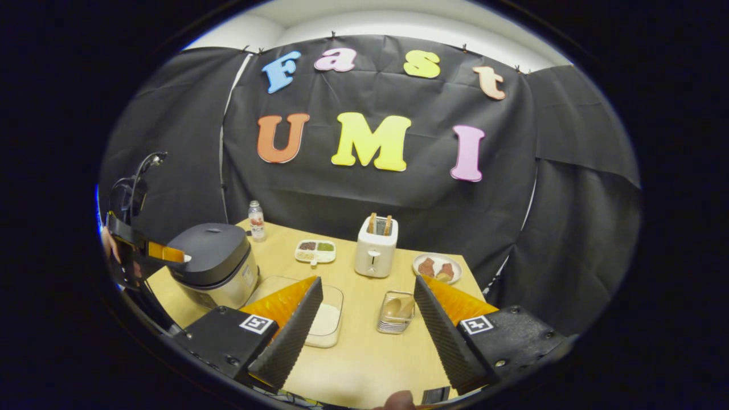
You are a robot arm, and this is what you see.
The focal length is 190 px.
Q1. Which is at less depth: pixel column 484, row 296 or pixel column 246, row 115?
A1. pixel column 246, row 115

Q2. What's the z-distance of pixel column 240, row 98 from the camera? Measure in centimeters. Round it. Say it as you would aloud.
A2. sixty-five centimetres

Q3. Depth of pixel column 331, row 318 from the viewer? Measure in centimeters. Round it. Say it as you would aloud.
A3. thirty-seven centimetres

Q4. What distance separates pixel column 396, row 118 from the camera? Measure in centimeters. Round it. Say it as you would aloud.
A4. seventy-seven centimetres

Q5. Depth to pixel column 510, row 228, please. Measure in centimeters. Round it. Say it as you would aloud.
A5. seventy-seven centimetres

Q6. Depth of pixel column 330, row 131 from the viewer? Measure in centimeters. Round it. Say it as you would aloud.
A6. eighty-two centimetres

